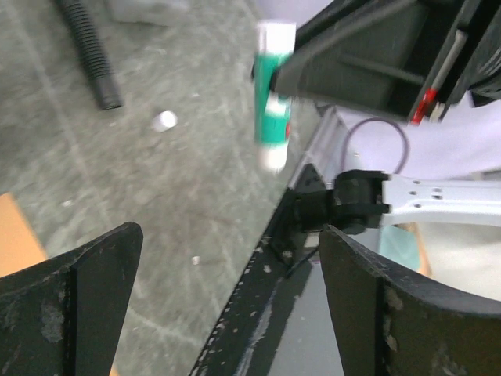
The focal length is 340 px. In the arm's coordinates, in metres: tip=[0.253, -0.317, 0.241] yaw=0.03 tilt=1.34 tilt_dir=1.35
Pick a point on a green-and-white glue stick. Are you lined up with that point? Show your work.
Green-and-white glue stick: at (276, 31)
Spot straight below the gripper: (54, 268)
Error right in the image ≈ -0.010 m, ignoring height (the point only appears right of the landing spot because of the viewpoint)
Error up in the image ≈ 0.078 m
Image right, in the arm's axes = (cos(yaw), sin(yaw)) = (cos(0.03), sin(0.03)) = (1.000, 0.030)
Image up, in the arm's axes = (-sin(yaw), cos(yaw)) = (-0.030, 1.000)
Move = error right · image right + error up · image up = -0.010 · (1.000, 0.030) + 0.078 · (-0.030, 1.000) = (-0.012, 0.078) m
Target = tip + move = (0.253, -0.317) + (-0.012, 0.078) = (0.241, -0.239) m
Distance to move = √((-0.012)² + 0.078²) = 0.079 m
Lined up (within 0.02 m)? 0.079 ≥ 0.02, so no
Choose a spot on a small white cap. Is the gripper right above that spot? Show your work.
Small white cap: at (166, 119)
Spot straight below the gripper: (54, 268)
Error right in the image ≈ 0.080 m
Error up in the image ≈ 0.174 m
Image right, in the arm's axes = (cos(yaw), sin(yaw)) = (cos(0.03), sin(0.03)) = (1.000, 0.030)
Image up, in the arm's axes = (-sin(yaw), cos(yaw)) = (-0.030, 1.000)
Move = error right · image right + error up · image up = 0.080 · (1.000, 0.030) + 0.174 · (-0.030, 1.000) = (0.075, 0.176) m
Target = tip + move = (0.253, -0.317) + (0.075, 0.176) = (0.328, -0.141) m
Distance to move = √(0.075² + 0.176²) = 0.191 m
Lined up (within 0.02 m)? 0.191 ≥ 0.02, so no
